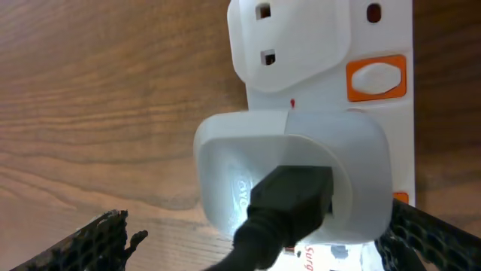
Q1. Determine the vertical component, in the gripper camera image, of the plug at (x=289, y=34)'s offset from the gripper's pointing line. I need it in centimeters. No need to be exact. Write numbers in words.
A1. up by seven centimetres

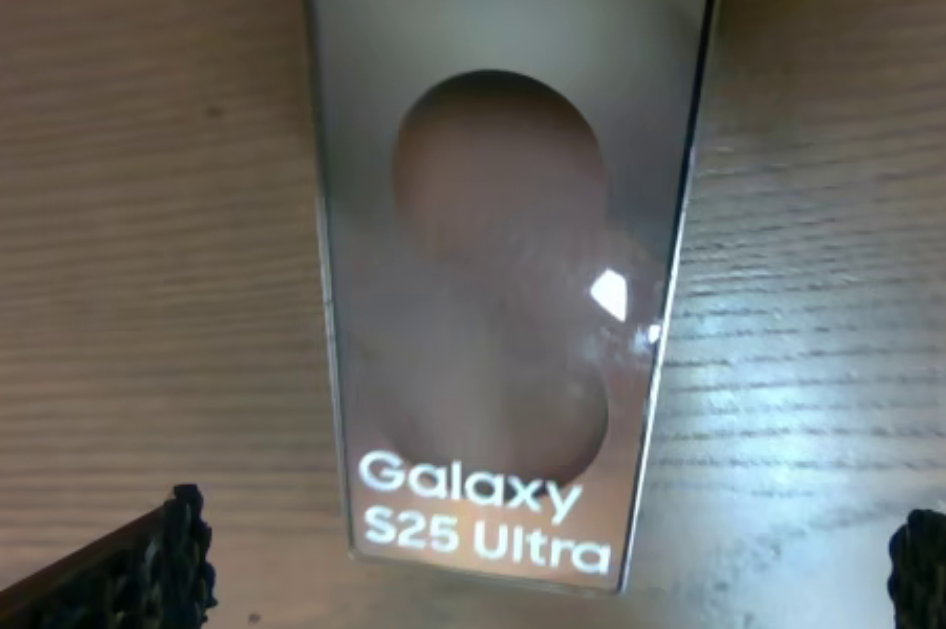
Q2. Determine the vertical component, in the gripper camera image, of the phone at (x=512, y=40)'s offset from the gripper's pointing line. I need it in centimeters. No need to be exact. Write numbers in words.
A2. up by six centimetres

